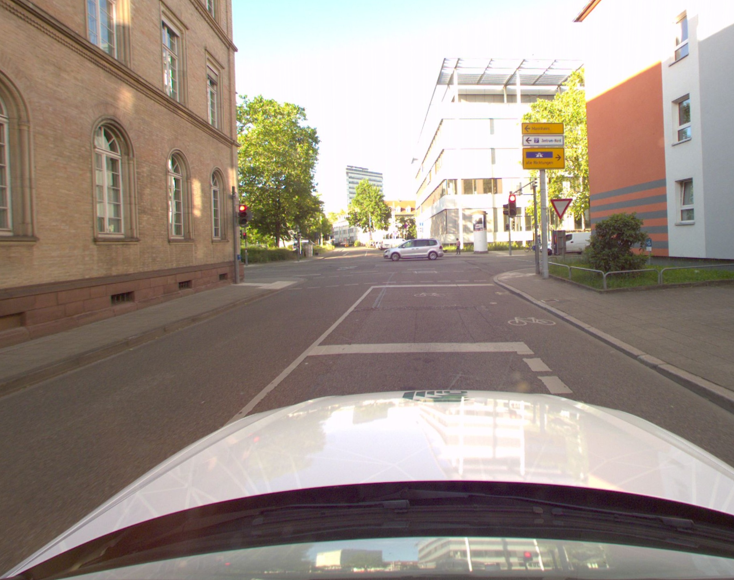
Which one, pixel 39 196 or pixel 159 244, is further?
pixel 159 244

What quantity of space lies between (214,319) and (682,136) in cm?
1572

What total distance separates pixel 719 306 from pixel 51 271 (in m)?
12.6

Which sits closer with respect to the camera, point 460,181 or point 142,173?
point 142,173

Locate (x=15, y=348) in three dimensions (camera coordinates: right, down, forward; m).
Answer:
(-5.53, 0.85, 7.55)

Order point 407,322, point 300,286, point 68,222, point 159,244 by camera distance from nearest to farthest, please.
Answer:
1. point 407,322
2. point 68,222
3. point 159,244
4. point 300,286

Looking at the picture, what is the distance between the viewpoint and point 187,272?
1365cm

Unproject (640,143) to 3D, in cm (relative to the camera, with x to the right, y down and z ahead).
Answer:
(1080, -563, 1354)

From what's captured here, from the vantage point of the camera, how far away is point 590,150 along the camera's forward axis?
17.2m

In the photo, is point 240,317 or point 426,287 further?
point 426,287

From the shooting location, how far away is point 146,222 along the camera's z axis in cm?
1155

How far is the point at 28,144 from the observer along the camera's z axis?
7922 millimetres

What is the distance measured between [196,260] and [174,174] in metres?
2.87

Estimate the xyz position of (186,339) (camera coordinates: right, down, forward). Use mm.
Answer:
(-3204, 844, 8090)

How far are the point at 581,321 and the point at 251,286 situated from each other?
12930mm

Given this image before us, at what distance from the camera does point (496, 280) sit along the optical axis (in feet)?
46.1

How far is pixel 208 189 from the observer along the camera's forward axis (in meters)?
15.3

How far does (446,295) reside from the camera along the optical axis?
11.2 m

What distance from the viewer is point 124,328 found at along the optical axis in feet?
29.0

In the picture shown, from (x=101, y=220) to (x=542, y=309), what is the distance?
34.3 feet

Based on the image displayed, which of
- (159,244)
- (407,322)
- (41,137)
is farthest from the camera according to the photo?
(159,244)

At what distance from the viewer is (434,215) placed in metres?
59.7

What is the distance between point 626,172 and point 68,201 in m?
17.9
